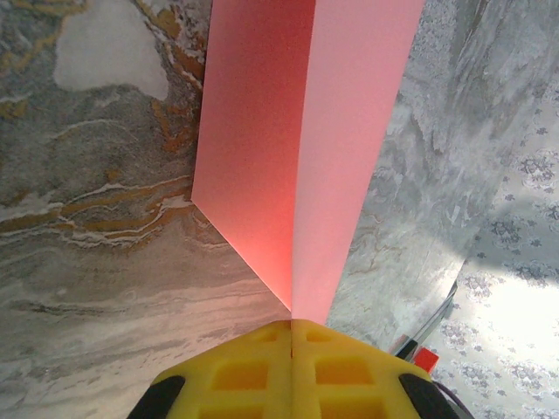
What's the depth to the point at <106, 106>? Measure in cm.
6.6 cm

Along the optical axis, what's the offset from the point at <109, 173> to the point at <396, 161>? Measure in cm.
11.1 cm

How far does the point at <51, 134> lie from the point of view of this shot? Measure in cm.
6.1 cm

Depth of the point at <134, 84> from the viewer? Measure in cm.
6.8 cm

